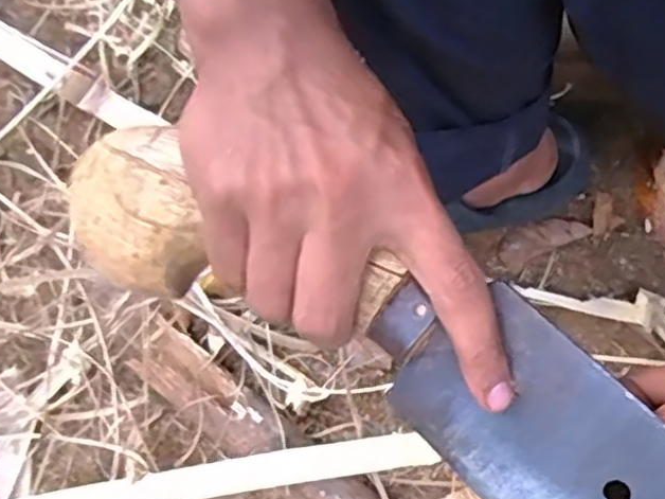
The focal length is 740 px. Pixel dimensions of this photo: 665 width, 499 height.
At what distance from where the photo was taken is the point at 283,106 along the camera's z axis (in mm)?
271

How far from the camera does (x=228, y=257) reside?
27.6 centimetres

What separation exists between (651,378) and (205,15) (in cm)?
22.6

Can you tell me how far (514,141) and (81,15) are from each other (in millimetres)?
467

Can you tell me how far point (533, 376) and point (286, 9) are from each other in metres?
0.163

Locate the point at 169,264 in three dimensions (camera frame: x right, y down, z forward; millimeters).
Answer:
(-65, 7, 309)

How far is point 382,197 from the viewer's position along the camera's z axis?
25.7cm

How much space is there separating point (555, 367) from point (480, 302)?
37 mm

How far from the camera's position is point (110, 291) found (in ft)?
2.030

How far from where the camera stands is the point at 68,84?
0.676 metres

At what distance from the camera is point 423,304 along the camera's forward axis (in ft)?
0.877

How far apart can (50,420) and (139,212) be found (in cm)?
38.1

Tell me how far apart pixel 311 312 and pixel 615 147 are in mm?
446

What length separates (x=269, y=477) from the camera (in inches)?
21.22

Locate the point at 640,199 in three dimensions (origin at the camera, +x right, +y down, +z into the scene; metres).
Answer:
(0.261, -0.041, 0.605)

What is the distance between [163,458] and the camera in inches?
24.25

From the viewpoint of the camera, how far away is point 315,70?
28.1cm

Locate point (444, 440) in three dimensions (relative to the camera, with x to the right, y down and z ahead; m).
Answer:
(0.044, 0.074, 0.277)
